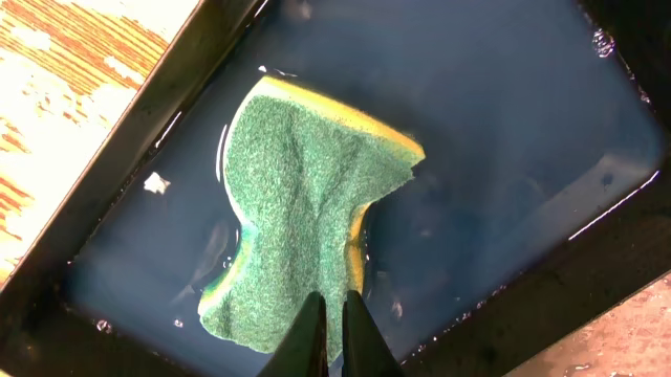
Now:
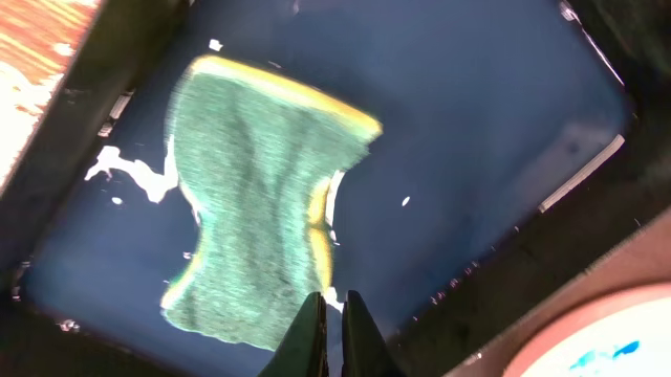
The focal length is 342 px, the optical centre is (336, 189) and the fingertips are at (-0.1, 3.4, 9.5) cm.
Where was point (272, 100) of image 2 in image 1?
[325, 123]
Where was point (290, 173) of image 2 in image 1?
[337, 192]
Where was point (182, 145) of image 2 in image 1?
[236, 161]
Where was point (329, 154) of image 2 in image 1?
[375, 176]
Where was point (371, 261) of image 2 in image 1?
[400, 278]
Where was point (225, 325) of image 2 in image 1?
[259, 335]
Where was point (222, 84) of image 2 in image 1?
[281, 106]
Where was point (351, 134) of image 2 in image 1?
[398, 158]
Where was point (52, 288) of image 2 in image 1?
[89, 289]
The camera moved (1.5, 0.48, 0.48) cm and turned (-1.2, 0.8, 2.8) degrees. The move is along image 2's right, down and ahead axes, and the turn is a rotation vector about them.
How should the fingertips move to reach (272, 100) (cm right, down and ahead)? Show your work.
Same point in image 1: (325, 123)
Lens distortion: small
With the camera's turn undone = (325, 123) rotated by (1.2, -0.8, -2.8) degrees = (317, 116)
Parallax in x = 317 - 272 = 45 px
Pixels from centre = 317 - 336 = -19 px
Depth = (focal length * move right - pixels from centre * move ahead) / parallax = (342 * 1.5 - (-19) * 0.48) / 45 = (513 - (-9.12)) / 45 = 522.12 / 45 = 11.6 cm
Right of the camera = (x - centre x) * depth / focal length = (272 - 336) * 11.6 / 342 = -2.2 cm
Down from the camera = (y - centre y) * depth / focal length = (100 - 189) * 11.6 / 342 = -3.0 cm
Offset = (right, down, depth) - fingertips = (-2.2, -3.0, 11.6) - (-0.1, 3.4, 9.5) = (-2.1, -6.4, 2.1) cm
Between the fingers? no
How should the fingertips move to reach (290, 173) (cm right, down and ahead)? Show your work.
Same point in image 1: (337, 192)
Lens distortion: small
With the camera's turn undone = (337, 192) rotated by (1.2, -0.8, -2.8) degrees = (332, 185)
Parallax in x = 332 - 290 = 42 px
Pixels from centre = 332 - 336 = -4 px
Depth = (focal length * move right - pixels from centre * move ahead) / parallax = (342 * 1.5 - (-4) * 0.48) / 42 = (513 - (-1.92)) / 42 = 514.92 / 42 = 12.3 cm
Right of the camera = (x - centre x) * depth / focal length = (290 - 336) * 12.3 / 342 = -1.7 cm
Down from the camera = (y - centre y) * depth / focal length = (173 - 189) * 12.3 / 342 = -0.6 cm
Offset = (right, down, depth) - fingertips = (-1.7, -0.6, 12.3) - (-0.1, 3.4, 9.5) = (-1.6, -4.0, 2.8) cm
Between the fingers? no
